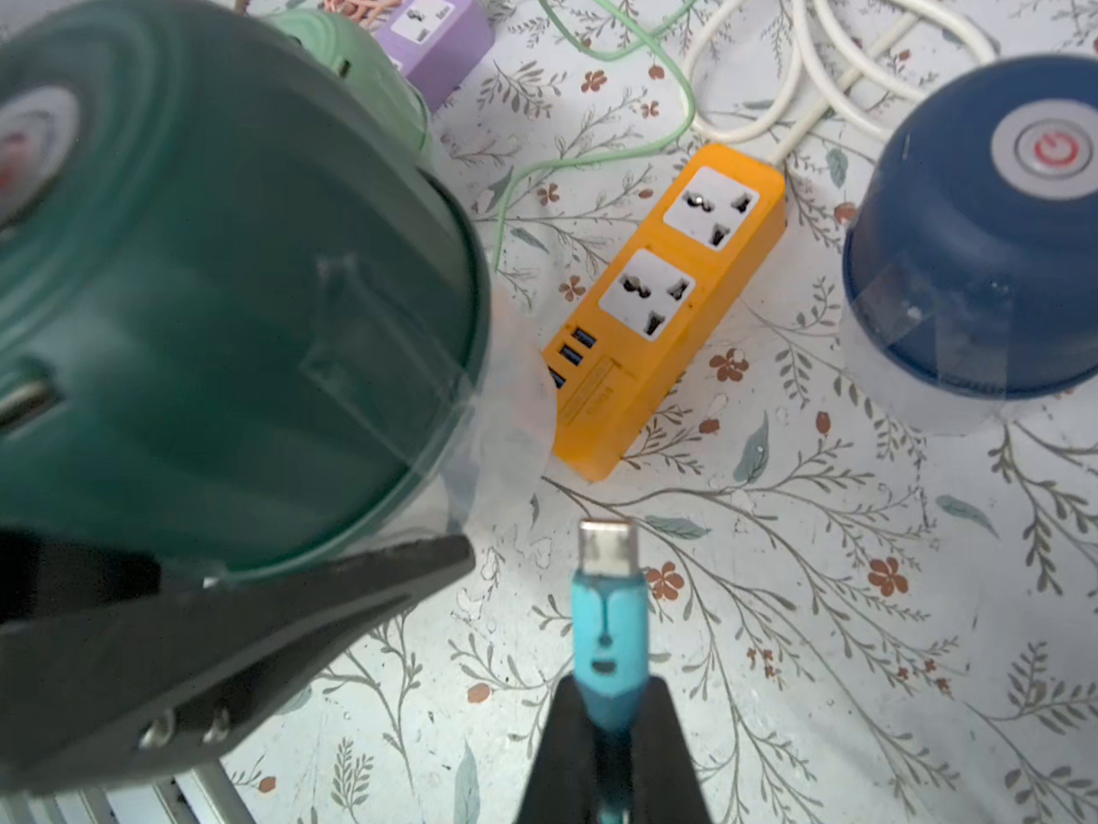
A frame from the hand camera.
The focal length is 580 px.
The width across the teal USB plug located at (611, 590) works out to one centimetre.
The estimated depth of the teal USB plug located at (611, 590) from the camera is eight centimetres.
